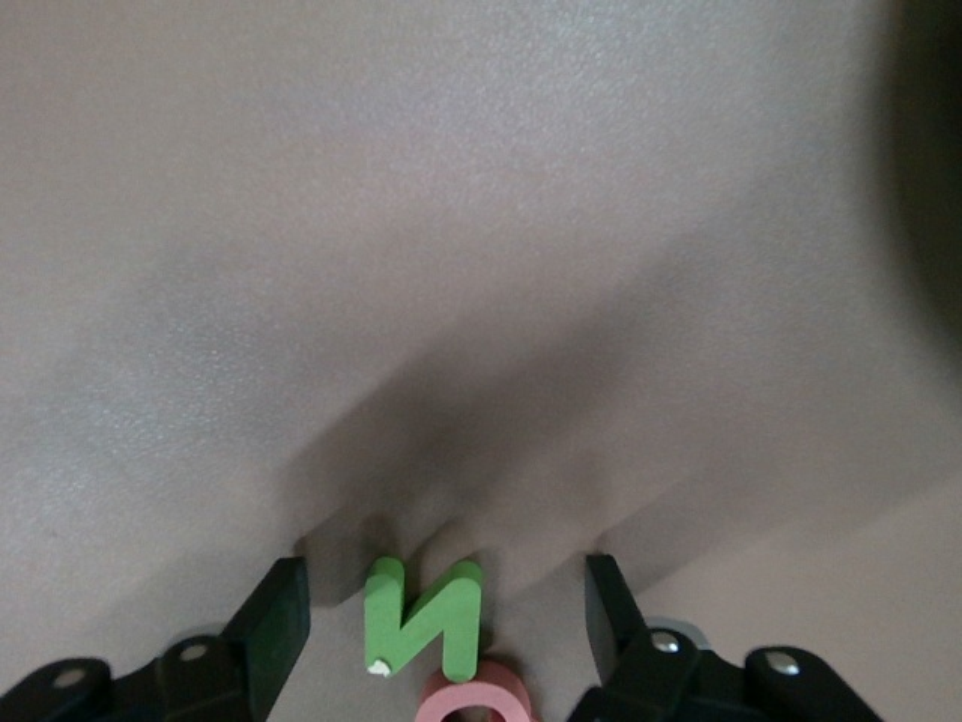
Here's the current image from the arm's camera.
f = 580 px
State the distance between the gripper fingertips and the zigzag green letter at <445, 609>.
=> 16 millimetres
